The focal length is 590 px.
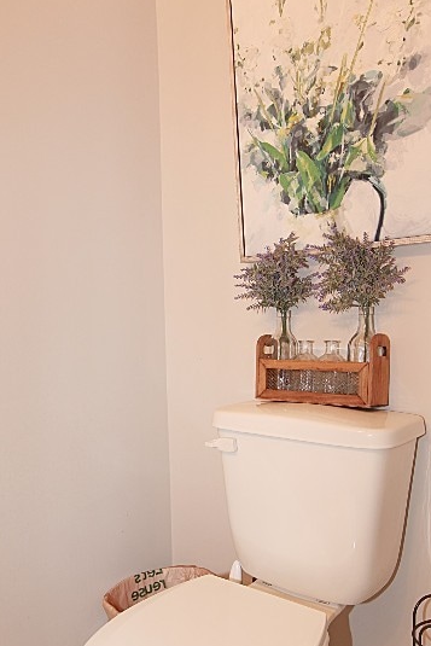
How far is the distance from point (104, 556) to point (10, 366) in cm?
60

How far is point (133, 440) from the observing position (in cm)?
168

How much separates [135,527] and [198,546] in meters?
0.20

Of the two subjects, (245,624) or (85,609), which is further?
(85,609)

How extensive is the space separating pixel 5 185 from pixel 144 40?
2.29ft

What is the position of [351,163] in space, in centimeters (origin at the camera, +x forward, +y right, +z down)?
(139, 31, -36)

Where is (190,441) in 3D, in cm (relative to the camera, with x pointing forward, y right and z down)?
(175, -8, 35)

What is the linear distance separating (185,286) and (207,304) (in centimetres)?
10

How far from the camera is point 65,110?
153 centimetres

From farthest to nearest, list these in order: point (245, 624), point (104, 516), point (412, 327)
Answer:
point (104, 516)
point (412, 327)
point (245, 624)

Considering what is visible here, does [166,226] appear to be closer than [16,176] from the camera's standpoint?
No

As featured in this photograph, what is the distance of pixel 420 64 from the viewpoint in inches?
50.7

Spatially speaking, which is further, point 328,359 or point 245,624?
point 328,359

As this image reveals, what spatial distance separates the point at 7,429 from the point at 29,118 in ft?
2.43

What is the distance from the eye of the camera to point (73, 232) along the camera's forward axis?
5.02ft

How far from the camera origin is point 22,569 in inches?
54.1

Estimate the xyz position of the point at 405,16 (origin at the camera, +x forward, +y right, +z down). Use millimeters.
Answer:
(1306, 403, -651)

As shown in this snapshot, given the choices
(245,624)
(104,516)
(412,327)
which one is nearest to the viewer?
(245,624)

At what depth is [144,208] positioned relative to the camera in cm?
175

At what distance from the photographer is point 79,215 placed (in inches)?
61.1

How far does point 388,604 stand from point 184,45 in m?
1.59

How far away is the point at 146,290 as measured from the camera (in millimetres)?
1742

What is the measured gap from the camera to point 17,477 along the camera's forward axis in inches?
54.0
